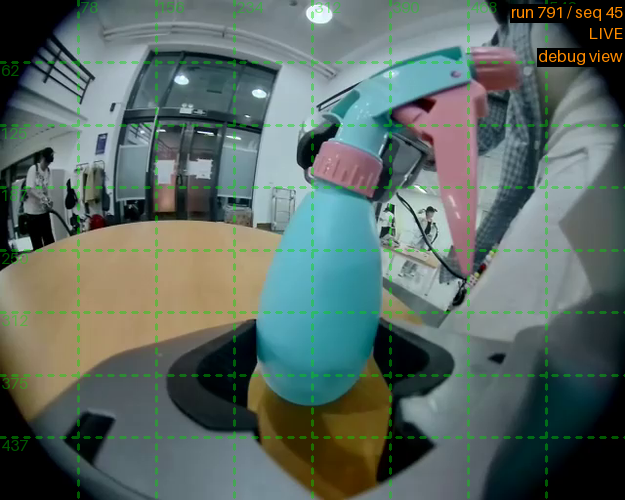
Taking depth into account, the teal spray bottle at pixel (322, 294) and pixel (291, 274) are 0.8 inches apart.
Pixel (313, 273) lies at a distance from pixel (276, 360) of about 2.6 inches.
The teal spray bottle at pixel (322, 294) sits 2.9 inches from the camera.
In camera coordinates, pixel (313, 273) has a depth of 3.0 inches.
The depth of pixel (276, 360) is 3.2 inches.
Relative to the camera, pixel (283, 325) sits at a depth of 3.1 inches.
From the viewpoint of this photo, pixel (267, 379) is 3.6 inches away.
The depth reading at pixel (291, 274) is 3.1 inches.
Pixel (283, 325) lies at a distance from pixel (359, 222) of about 2.9 inches.
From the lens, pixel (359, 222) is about 3.1 inches away.
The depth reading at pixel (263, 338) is 3.3 inches.
